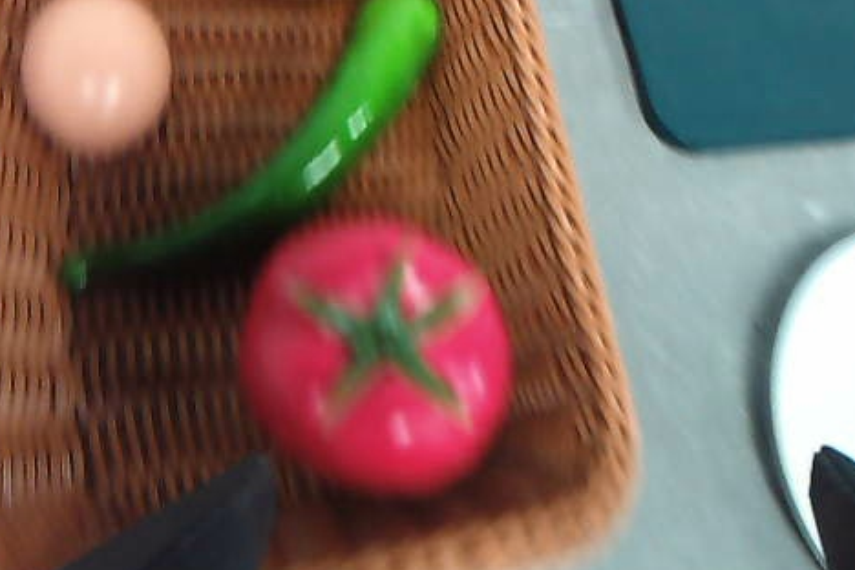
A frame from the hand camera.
which one is more distant the tomato or the basket
Answer: basket
Width of the tomato greater than 180 mm? Return a boolean.
Answer: false
the depth at the long green pepper? Measure in millimetres. Leave out the unit.
Answer: 305
